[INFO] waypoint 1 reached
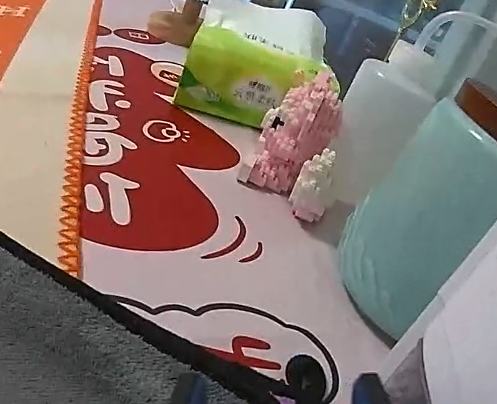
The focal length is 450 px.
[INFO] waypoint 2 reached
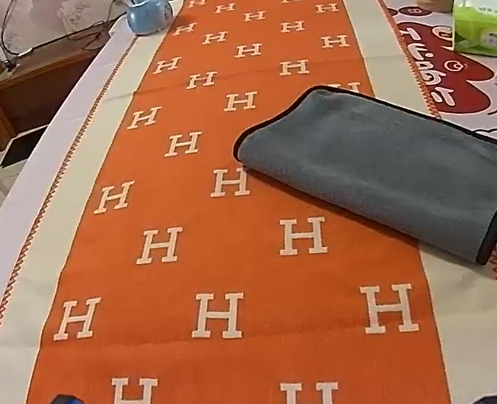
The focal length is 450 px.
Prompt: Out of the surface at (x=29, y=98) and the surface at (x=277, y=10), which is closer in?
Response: surface at (x=277, y=10)

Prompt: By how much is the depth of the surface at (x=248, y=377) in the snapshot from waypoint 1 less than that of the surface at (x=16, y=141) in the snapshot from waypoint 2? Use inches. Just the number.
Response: 88.1

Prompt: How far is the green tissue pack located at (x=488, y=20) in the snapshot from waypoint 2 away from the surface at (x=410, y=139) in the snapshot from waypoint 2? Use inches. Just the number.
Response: 12.1

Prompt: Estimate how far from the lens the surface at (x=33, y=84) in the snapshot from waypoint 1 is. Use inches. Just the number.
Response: 13.4

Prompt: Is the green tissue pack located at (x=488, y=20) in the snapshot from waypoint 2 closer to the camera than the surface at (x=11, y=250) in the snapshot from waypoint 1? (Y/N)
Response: N

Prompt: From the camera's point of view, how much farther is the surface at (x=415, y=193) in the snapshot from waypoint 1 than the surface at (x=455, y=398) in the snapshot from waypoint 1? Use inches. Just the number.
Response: 4.5

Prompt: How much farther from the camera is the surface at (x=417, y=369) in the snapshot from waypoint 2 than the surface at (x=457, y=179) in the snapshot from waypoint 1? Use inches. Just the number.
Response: 4.5

